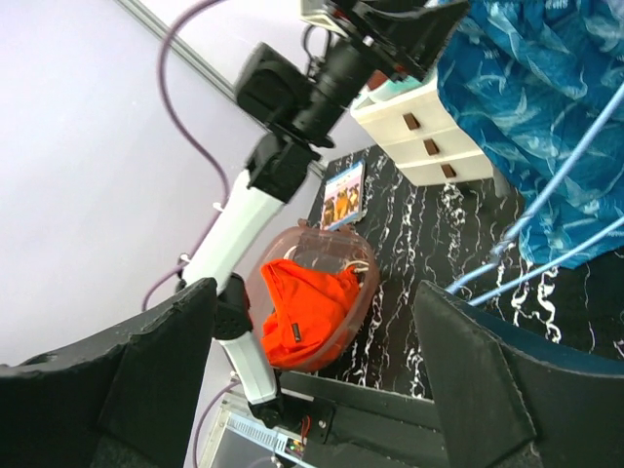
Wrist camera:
Comparing how far the point at (465, 15) and the point at (242, 439) are from the camera, the nearer is the point at (465, 15).
From the viewpoint of this photo, the point at (242, 199) is 46.5cm away.
Between the point at (509, 163) and the point at (113, 228), the greater distance from the camera belongs to the point at (113, 228).
As the crow flies, the point at (348, 19) to the point at (509, 163) is 32.2cm.
